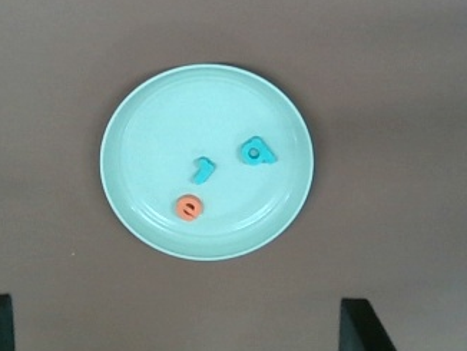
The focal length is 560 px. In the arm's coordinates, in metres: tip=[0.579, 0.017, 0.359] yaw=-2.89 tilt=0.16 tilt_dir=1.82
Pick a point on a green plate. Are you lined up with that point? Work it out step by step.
Green plate: at (129, 194)
Going straight down, the gripper lands at: (201, 69)
Offset right in the picture ≈ -0.074 m
Offset up in the picture ≈ -0.127 m
Picture right, in the arm's axes = (cos(yaw), sin(yaw)) = (cos(-2.89), sin(-2.89)) = (-0.969, -0.249)
Picture up, in the arm's axes = (-sin(yaw), cos(yaw)) = (0.249, -0.969)
Move = offset right × picture right + offset up × picture up = -0.074 × (-0.969, -0.249) + (-0.127) × (0.249, -0.969) = (0.040, 0.141) m
Goal = tip + move = (0.579, 0.017) + (0.040, 0.141) = (0.619, 0.158) m
Distance to move = √(0.040² + 0.141²) = 0.147 m
Lined up (within 0.02 m)? 0.147 ≥ 0.02, so no
